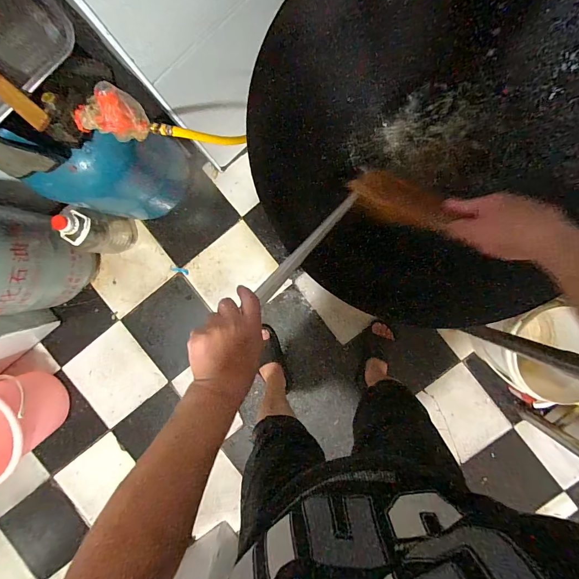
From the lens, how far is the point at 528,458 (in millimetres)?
1232

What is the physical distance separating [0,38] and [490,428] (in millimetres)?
1652

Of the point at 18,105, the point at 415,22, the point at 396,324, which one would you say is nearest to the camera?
the point at 415,22

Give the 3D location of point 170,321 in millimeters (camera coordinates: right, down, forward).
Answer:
(-457, 121, 1320)

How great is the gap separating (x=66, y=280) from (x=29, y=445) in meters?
0.556

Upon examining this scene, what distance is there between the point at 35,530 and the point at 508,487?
178.3cm

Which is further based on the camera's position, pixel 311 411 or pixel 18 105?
pixel 311 411

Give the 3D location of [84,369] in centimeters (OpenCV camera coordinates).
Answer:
(-77.8, 30.3, 131.4)

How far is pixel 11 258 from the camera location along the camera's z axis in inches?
35.91

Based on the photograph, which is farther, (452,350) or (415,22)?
(452,350)

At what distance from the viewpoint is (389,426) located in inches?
29.71

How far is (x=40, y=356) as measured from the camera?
50.91 inches

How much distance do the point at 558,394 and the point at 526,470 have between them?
13.30 inches

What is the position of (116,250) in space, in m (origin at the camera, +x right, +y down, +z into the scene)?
(-0.640, -0.146, 1.255)

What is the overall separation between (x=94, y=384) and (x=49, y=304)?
382 millimetres

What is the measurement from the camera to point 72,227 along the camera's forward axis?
1.000 meters

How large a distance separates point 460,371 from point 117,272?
1.301 metres

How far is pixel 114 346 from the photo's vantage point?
132.8 centimetres

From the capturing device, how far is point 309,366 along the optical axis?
4.342ft

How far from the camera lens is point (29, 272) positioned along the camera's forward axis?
97.7 cm

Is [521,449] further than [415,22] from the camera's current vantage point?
Yes

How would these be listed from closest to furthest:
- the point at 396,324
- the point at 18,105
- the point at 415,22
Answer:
the point at 415,22 → the point at 18,105 → the point at 396,324

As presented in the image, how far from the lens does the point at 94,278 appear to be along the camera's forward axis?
50.04 inches
